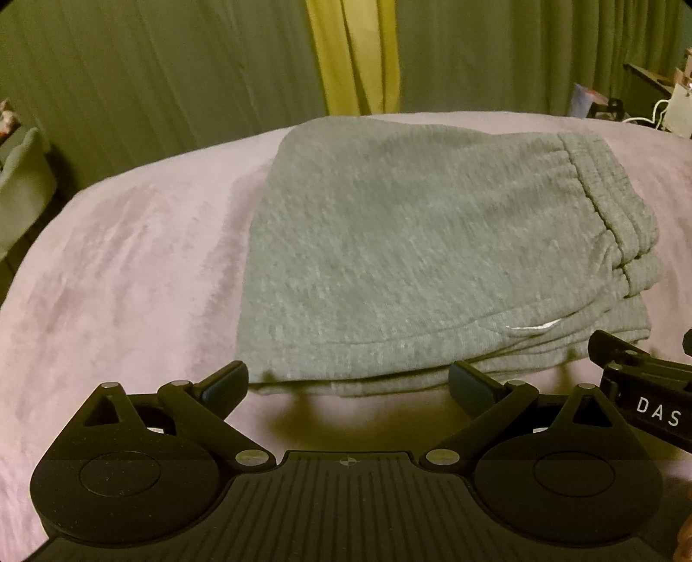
the pink bedspread at [121, 281] camera distance (inches): 12.0
the spot at [366, 257] camera distance (inches): 8.4
the yellow strip at [355, 56] camera distance (inches): 33.6
the spot at [575, 474] camera distance (inches): 1.9
